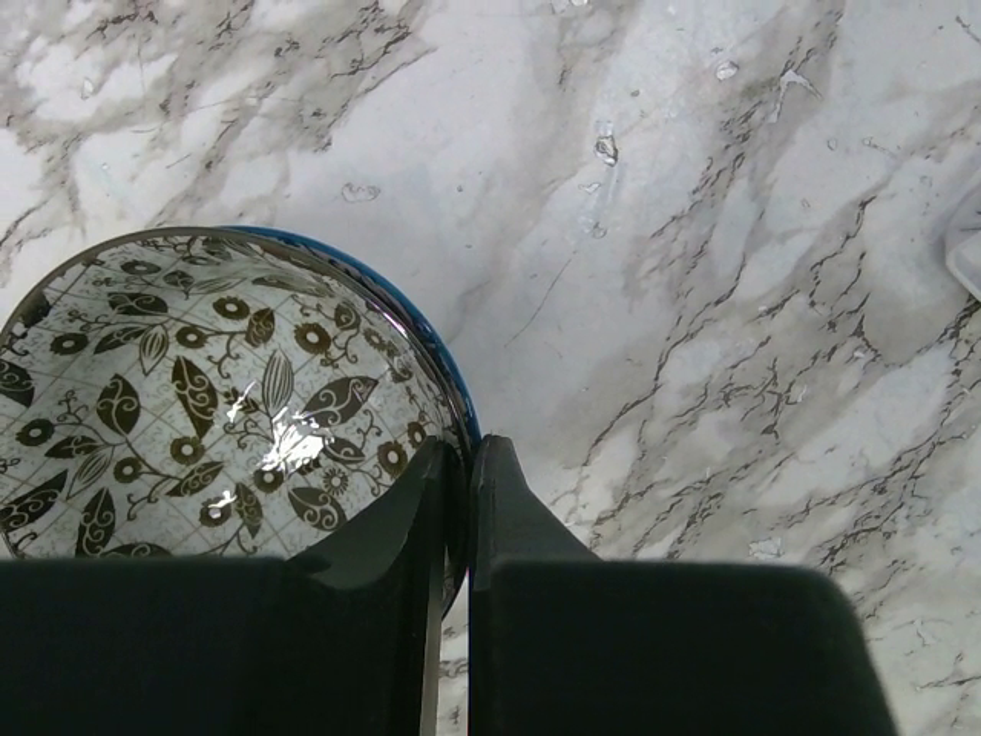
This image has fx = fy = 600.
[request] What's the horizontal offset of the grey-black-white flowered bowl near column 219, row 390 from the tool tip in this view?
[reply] Left 2.8 in
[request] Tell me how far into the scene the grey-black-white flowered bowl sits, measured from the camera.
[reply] ~6.7 in
